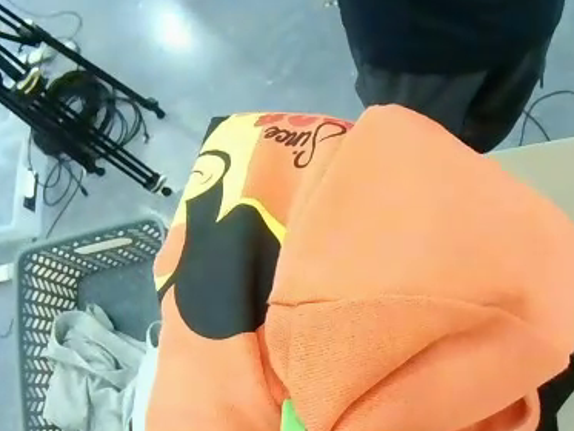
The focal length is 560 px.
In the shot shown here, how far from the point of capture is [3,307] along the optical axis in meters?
1.90

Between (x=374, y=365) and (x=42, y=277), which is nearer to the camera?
(x=374, y=365)

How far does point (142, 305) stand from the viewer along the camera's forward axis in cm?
71.0

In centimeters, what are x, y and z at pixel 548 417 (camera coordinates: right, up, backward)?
(27.3, -21.0, -50.9)

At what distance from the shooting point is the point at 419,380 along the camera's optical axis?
122 millimetres

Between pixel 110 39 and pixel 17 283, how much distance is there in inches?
68.75

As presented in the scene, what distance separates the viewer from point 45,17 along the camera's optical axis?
2.33m

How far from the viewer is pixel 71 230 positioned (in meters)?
1.90

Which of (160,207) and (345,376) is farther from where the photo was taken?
(160,207)

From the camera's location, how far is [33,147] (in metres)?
2.04

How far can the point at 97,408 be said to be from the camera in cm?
64.3

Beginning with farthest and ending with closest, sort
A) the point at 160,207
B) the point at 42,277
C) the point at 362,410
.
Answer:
1. the point at 160,207
2. the point at 42,277
3. the point at 362,410

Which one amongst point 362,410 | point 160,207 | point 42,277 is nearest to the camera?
point 362,410

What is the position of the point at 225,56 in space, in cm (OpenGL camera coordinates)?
(-22.2, 56.6, -191.9)

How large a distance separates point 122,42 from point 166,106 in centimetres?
43.0

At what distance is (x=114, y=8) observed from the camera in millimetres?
2190

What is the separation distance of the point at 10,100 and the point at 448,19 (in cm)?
121.5

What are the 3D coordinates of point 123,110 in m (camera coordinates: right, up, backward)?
(-0.604, 0.394, -1.983)

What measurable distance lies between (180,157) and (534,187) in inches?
55.13

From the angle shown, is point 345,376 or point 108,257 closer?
point 345,376

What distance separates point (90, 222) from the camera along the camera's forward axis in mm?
1883

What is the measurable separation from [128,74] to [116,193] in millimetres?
484

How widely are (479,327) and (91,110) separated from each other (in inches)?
80.68
